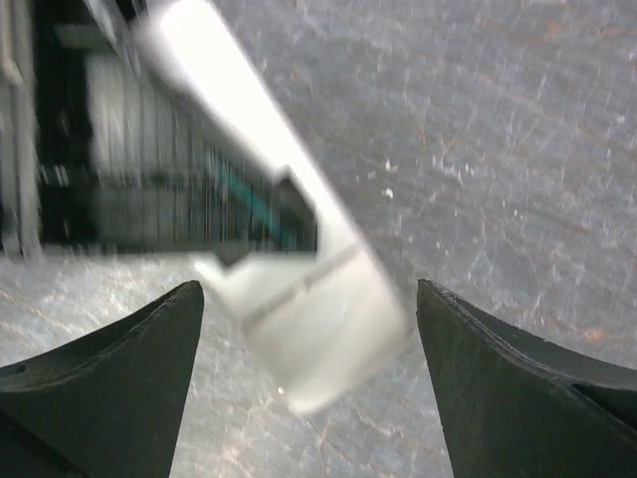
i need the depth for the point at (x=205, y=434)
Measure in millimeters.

385 millimeters.

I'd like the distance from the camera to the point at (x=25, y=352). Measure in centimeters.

Estimated at 37.9 centimeters.

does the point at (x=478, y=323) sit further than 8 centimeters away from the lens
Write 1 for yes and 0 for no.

1

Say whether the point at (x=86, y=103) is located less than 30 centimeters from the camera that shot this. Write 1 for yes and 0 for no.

1

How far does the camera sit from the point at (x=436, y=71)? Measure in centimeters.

Depth: 39.3 centimeters.

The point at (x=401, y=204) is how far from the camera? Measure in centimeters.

It's about 39.2 centimeters away.

